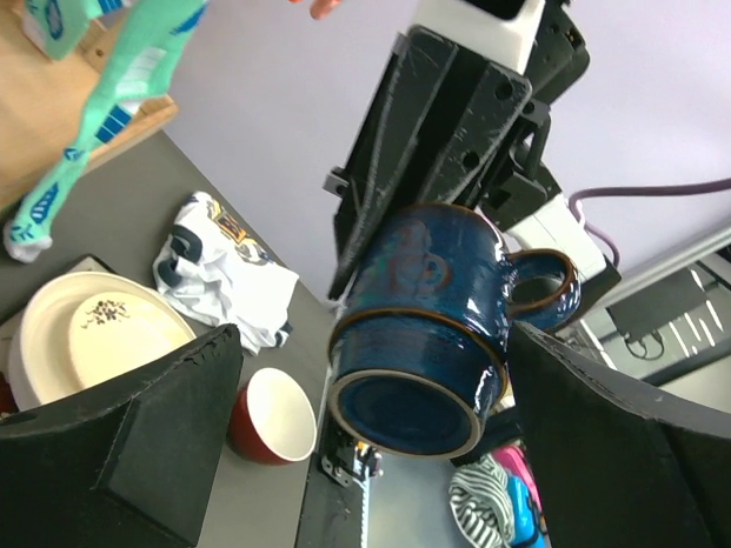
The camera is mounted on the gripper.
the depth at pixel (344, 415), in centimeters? Approximately 15.5 centimeters.
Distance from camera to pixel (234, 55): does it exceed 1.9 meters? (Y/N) N.
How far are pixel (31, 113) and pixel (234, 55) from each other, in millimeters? Approximately 338 millimeters.
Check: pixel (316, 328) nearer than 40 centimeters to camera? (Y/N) N.
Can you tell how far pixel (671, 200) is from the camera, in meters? Approximately 0.813 meters.
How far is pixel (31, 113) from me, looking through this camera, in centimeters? Approximately 54.5 centimeters.
